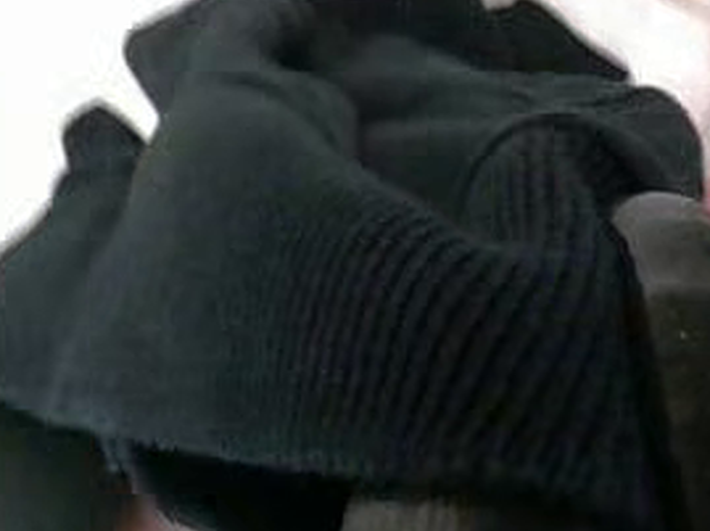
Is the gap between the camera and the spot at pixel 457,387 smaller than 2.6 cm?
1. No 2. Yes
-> 1
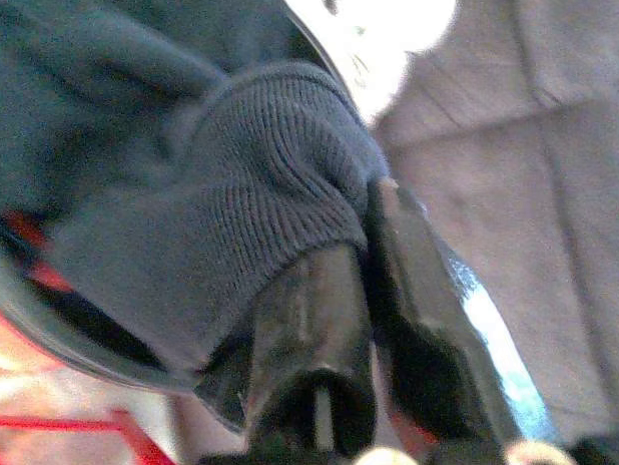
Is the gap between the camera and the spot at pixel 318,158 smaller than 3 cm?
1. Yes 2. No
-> 2
